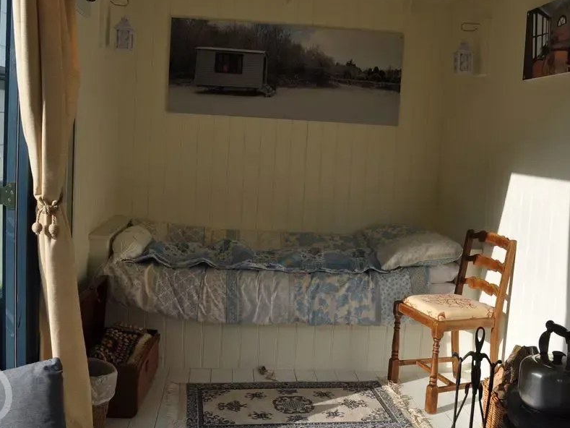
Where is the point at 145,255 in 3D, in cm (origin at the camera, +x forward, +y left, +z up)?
(388, 81, -24)

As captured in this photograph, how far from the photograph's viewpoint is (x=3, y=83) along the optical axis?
2.61 metres

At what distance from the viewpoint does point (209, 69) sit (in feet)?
15.6

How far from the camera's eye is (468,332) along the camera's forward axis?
4.03 m

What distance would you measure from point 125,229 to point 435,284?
6.46 feet

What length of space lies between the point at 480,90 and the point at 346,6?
122 cm

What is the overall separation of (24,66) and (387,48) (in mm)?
3043

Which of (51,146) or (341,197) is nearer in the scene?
(51,146)

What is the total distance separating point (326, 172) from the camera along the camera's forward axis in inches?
193

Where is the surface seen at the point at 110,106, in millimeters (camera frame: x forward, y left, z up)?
(4347, 1135, 701)

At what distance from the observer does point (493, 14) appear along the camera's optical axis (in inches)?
160

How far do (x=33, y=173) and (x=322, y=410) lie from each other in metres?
1.88

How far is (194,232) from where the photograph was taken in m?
4.66

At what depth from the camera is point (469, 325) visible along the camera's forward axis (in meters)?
3.52

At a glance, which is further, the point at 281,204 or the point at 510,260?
the point at 281,204

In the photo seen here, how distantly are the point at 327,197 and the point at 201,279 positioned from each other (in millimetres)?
1458

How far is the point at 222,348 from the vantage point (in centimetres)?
394

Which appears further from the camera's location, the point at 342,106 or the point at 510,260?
the point at 342,106

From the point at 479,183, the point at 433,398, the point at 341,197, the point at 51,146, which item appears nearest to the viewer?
the point at 51,146

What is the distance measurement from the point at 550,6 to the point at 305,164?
2102 millimetres

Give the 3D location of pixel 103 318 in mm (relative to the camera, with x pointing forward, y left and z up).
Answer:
(3878, 1046, -602)

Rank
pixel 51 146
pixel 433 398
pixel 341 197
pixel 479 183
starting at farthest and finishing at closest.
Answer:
pixel 341 197
pixel 479 183
pixel 433 398
pixel 51 146

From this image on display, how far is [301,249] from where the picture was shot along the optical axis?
4.35 metres
